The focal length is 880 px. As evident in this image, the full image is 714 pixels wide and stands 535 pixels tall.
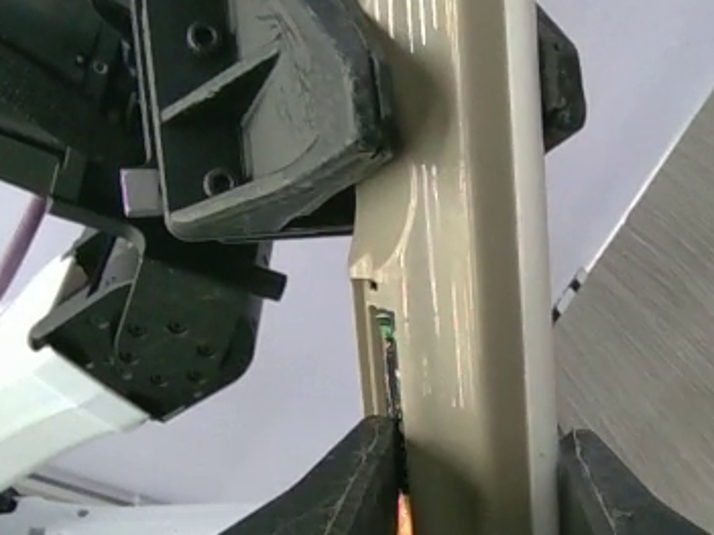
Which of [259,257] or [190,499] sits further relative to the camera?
[190,499]

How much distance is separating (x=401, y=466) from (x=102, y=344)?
0.685 ft

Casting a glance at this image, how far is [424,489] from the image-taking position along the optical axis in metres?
0.132

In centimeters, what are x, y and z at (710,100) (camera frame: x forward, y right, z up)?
(61.7, 25.6, 12.2)

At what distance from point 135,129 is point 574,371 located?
424mm

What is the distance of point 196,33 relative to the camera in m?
0.188

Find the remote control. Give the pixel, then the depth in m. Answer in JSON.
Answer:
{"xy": [452, 159], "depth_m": 0.120}

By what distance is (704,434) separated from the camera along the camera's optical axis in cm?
47.5

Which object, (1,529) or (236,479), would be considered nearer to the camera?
(1,529)

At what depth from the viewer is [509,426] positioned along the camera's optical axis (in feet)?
0.395

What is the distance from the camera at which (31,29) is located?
26.7cm

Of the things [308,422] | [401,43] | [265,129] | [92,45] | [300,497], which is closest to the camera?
[300,497]

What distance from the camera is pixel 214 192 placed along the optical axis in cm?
18.3

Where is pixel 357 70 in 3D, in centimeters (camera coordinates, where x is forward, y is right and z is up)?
(12.2, 0.1, 2.6)

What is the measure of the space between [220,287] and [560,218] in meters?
0.485

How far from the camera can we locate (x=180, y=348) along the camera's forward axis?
1.037ft

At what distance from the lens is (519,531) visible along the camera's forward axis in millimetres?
121

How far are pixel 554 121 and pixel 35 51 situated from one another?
18.7cm
